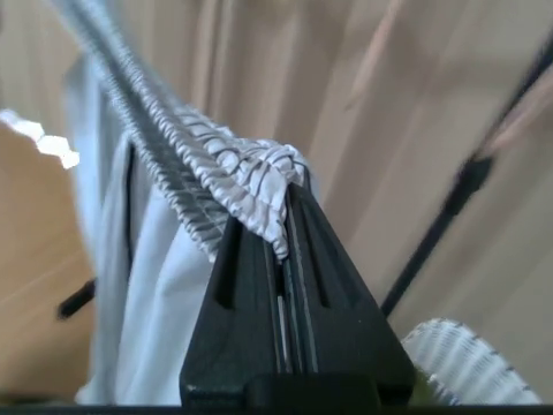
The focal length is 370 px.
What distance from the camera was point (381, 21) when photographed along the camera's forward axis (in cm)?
70.8

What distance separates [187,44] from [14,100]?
0.854 meters

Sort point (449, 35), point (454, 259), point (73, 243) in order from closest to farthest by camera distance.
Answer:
point (449, 35), point (454, 259), point (73, 243)

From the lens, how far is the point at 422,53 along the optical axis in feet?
2.333

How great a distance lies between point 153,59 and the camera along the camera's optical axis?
3.092ft

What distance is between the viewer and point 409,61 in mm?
726

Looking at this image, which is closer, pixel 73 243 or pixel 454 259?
pixel 454 259

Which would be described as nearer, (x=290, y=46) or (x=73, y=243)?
(x=290, y=46)

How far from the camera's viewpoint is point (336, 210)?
38.52 inches

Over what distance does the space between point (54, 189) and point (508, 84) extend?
140.3 cm

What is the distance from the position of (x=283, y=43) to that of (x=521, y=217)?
60.9cm

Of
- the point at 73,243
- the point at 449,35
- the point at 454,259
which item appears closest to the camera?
the point at 449,35

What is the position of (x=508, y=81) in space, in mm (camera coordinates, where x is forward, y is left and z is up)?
(681, -403, 220)

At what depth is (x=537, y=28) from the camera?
2.067 ft

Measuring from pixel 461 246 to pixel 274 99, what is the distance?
545 millimetres

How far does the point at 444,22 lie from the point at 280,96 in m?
0.343

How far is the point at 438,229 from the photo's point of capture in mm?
524

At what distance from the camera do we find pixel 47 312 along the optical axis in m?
1.008

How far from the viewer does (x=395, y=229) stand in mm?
938

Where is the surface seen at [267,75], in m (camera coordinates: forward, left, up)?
(0.849, 0.021, 0.299)

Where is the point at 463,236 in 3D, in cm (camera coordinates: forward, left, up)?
(87.9, -42.1, -6.7)

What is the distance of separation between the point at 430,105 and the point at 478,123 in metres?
0.094

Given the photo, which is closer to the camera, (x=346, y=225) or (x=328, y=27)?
(x=328, y=27)
